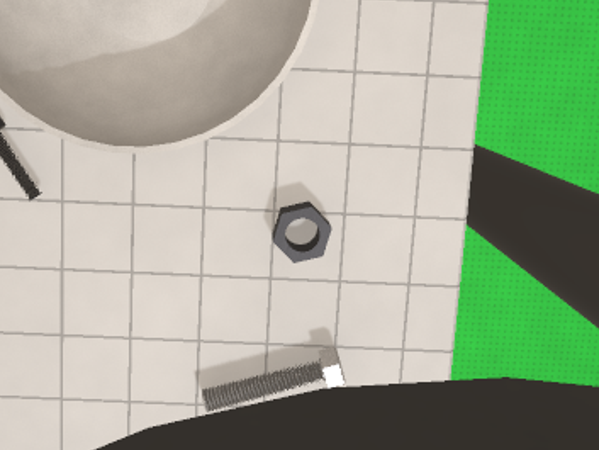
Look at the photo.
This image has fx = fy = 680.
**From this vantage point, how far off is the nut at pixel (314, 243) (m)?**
0.343 meters

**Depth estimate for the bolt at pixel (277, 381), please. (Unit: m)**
0.356 meters

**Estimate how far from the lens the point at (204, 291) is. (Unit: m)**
0.355 meters

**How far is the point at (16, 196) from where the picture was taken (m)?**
0.335 meters

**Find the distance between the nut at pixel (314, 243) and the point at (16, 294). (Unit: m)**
0.156 meters

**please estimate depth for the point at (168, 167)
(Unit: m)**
0.337 meters

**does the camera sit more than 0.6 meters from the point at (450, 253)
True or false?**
false

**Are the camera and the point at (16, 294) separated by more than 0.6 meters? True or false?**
false

